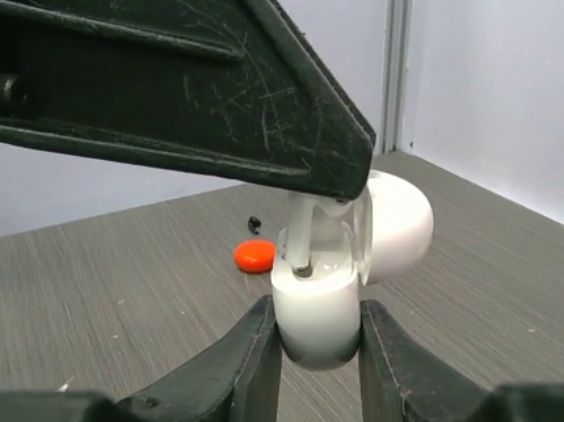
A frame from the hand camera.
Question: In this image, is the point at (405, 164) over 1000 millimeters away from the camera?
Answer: No.

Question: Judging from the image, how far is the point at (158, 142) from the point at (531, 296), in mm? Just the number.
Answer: 498

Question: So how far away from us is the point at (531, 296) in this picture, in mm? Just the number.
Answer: 505

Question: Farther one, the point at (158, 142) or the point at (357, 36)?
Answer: point at (357, 36)

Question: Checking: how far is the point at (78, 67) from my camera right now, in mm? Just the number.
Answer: 104

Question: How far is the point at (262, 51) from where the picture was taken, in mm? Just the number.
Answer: 103

